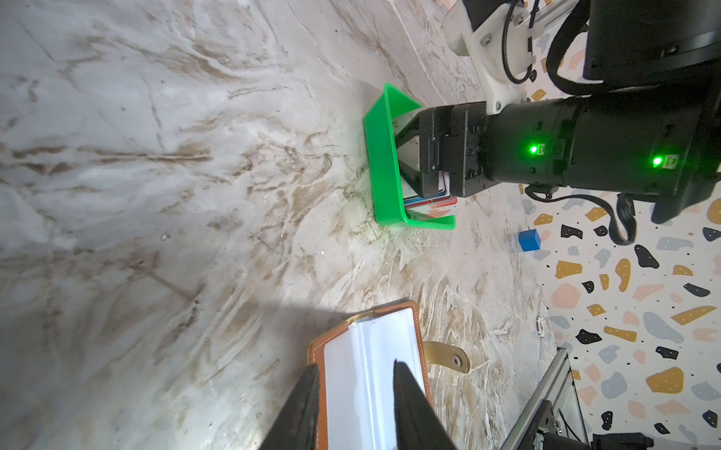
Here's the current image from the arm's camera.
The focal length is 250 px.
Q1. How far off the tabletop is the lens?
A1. 172 millimetres

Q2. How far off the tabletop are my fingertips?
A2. 92 millimetres

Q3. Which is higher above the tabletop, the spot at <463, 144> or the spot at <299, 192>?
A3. The spot at <463, 144>

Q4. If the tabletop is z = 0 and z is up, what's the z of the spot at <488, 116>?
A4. 110 millimetres

